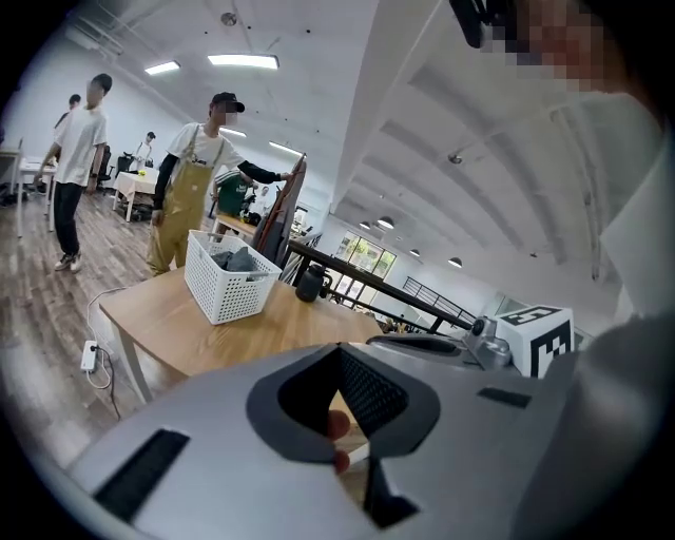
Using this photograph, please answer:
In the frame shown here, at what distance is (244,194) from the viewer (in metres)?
2.069

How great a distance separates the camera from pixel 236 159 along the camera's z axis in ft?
3.198

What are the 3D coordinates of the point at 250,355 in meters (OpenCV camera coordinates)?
(-0.255, 0.260, 0.401)

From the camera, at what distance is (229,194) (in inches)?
75.43

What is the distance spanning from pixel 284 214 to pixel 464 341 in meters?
1.427

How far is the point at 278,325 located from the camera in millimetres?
601

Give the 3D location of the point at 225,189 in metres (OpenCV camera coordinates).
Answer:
(-1.613, -1.136, 1.882)

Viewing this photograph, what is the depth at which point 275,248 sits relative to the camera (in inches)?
53.95

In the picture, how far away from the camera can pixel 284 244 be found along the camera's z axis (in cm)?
142.3

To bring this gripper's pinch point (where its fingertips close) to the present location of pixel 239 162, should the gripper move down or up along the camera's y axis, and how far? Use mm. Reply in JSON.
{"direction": "up", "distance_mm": 877}

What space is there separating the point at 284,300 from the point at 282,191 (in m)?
0.933

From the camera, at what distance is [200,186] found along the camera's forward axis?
0.810 m

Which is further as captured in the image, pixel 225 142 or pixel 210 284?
pixel 225 142

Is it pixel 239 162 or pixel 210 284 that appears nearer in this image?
pixel 210 284

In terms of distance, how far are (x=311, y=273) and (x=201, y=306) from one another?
0.559 m

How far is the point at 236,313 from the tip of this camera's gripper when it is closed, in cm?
52.7

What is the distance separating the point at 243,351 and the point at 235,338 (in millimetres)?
57

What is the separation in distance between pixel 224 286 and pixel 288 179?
45.19 inches

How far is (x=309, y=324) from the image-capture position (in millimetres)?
713

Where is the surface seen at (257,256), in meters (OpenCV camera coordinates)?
(-0.340, -0.048, 0.641)

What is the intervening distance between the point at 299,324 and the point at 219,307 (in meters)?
0.346

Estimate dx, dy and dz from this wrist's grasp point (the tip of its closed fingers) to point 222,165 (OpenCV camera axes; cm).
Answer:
(-87.2, -82.8, 80.7)

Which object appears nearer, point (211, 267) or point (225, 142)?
point (211, 267)

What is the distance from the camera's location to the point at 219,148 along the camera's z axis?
2.596 ft
